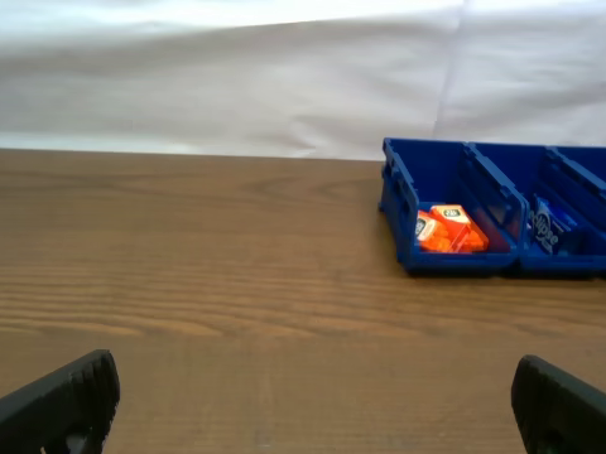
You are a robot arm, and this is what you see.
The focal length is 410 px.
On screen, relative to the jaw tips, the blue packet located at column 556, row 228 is higher.
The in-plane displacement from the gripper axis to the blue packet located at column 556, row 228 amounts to 22.6 centimeters right and 10.6 centimeters down.
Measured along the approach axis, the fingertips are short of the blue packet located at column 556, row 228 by 30.3 centimeters.
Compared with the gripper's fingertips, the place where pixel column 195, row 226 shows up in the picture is higher.
